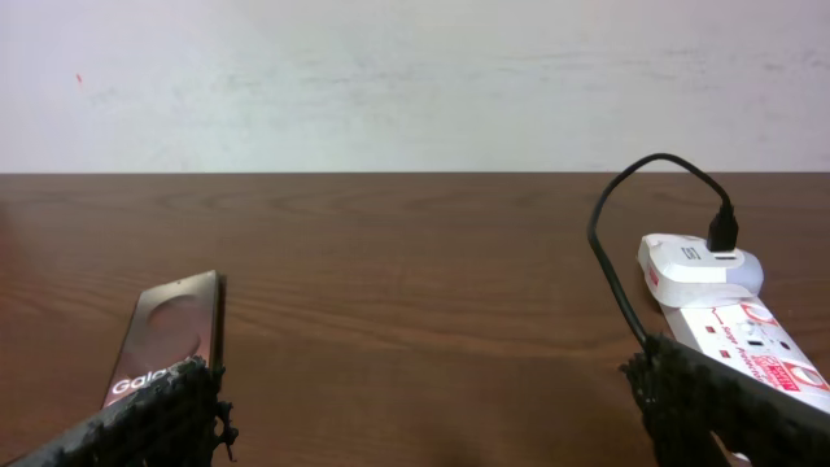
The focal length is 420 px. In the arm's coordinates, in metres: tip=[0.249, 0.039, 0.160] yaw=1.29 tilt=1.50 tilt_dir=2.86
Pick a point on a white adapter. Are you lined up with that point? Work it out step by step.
White adapter: at (704, 283)
Where the gripper would land, going straight down: below the image
Gap right in the image: about 0.198 m
Gap up in the image: about 0.174 m
Image right, in the arm's axes = (cos(yaw), sin(yaw)) = (cos(1.29), sin(1.29)) = (0.277, 0.961)
Image up, in the arm's axes = (-sin(yaw), cos(yaw)) = (-0.961, 0.277)
Move = gap right * image right + gap up * image up = 0.198 * (0.277, 0.961) + 0.174 * (-0.961, 0.277) = (-0.112, 0.238) m
Goal = tip + move = (0.249, 0.039) + (-0.112, 0.238) = (0.137, 0.277) m
Distance to move = sqrt((-0.112)^2 + 0.238^2) = 0.263 m
Lined up (within 0.02 m)? 0.263 >= 0.02, so no
